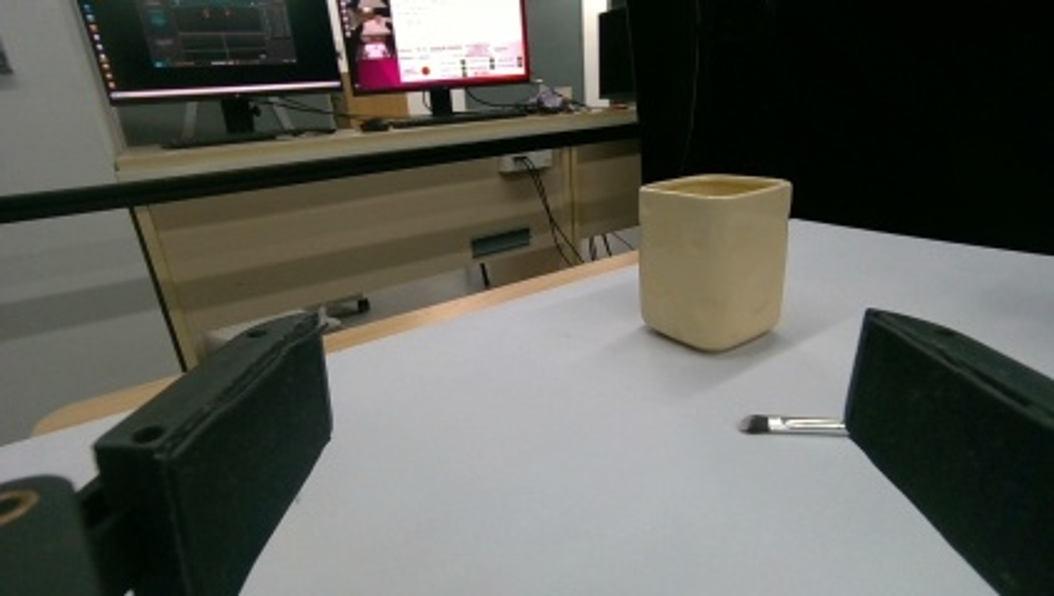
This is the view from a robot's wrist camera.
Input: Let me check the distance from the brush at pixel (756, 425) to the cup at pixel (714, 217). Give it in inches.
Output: roughly 5 inches
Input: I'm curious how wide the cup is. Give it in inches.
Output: About 4 inches.
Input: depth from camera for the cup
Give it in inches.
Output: 13 inches.
